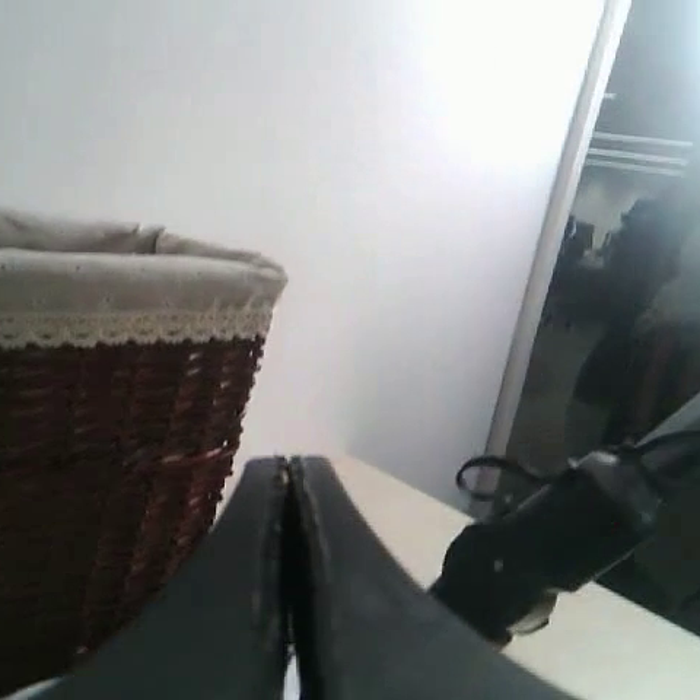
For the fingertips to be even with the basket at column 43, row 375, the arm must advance 355 mm.
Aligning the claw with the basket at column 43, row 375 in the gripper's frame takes 168 mm to the left and 142 mm down.
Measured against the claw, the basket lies left.
